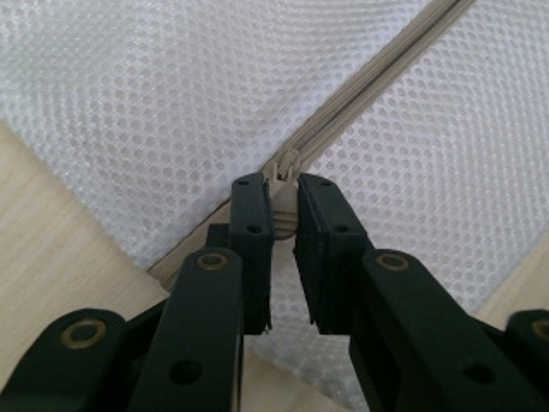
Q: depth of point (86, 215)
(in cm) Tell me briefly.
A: Maybe 12.4 centimetres.
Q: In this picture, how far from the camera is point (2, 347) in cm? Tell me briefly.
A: 11.6 centimetres, roughly.
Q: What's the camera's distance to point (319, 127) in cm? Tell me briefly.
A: Somewhere near 13.3 centimetres.
